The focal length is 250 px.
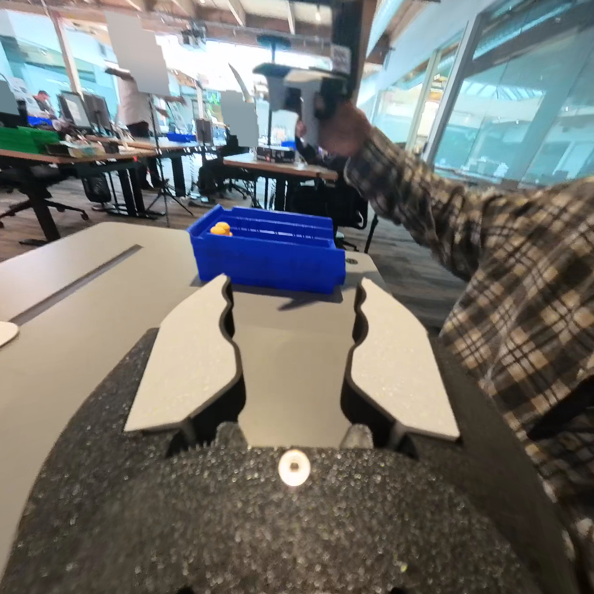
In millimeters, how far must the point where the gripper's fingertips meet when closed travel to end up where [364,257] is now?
608

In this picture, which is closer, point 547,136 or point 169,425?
point 169,425

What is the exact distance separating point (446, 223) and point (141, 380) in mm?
486

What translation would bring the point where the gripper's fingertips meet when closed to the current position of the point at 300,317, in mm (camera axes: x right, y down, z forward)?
(6, 45, 286)

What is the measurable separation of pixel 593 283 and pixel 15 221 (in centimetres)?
379.9

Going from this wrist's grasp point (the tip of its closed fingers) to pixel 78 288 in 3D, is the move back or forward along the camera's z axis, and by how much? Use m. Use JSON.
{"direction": "forward", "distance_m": 0.280}

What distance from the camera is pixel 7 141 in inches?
64.71

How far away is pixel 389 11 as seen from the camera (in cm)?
340.7

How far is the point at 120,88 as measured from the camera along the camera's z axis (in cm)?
251.7

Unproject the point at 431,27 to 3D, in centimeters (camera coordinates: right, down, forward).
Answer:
(209.2, -417.7, 387.0)

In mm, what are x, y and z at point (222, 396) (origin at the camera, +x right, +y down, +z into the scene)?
(-20, 27, 67)

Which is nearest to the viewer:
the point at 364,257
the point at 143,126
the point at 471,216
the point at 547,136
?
the point at 471,216

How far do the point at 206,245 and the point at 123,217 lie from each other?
10.543 ft

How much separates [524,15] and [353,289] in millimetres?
3702

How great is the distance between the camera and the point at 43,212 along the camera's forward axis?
1.93 m

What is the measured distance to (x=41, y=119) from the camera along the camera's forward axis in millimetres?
3011

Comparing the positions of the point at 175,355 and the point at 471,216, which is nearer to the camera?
the point at 175,355

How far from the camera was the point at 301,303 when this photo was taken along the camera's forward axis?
470mm

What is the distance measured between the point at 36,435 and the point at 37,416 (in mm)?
22

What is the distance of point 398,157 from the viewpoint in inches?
16.80

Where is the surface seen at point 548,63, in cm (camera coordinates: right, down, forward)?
(202.3, -187.4, 200.1)

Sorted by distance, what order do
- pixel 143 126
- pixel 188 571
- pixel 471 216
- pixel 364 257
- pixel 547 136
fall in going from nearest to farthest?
1. pixel 188 571
2. pixel 471 216
3. pixel 364 257
4. pixel 547 136
5. pixel 143 126

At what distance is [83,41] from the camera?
15.789 ft

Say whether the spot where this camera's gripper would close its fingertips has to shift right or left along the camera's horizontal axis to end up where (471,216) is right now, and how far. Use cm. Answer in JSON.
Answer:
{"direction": "right", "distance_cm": 28.0}

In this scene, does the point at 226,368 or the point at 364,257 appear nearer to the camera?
the point at 226,368

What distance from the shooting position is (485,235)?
383mm

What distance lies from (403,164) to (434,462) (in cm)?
48.1
